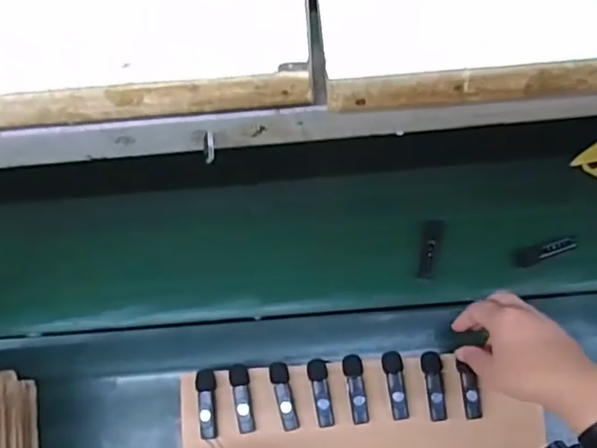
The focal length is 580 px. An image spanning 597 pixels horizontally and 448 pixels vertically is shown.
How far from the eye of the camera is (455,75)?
200 millimetres

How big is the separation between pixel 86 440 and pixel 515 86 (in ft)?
1.891

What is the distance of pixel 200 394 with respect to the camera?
1.813ft

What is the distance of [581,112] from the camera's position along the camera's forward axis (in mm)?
233

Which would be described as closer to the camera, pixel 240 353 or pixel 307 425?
pixel 307 425

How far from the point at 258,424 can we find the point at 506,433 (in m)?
0.237

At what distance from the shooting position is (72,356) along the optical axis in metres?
0.629

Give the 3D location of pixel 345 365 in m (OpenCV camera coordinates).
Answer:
(0.046, 0.138, 0.549)

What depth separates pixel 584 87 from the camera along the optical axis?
0.203 meters

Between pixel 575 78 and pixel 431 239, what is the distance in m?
0.442

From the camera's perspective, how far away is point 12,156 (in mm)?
240

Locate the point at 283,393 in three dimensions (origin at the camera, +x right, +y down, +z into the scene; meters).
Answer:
(-0.015, 0.165, 0.547)

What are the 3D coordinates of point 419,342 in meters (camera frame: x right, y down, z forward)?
(0.127, 0.125, 0.593)

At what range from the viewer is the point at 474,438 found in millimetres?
525

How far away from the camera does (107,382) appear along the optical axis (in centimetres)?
62.3

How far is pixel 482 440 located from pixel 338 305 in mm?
218

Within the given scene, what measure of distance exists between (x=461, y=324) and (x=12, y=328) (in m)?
0.489

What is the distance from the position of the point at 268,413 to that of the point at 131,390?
16.8cm

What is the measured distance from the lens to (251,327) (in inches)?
25.40
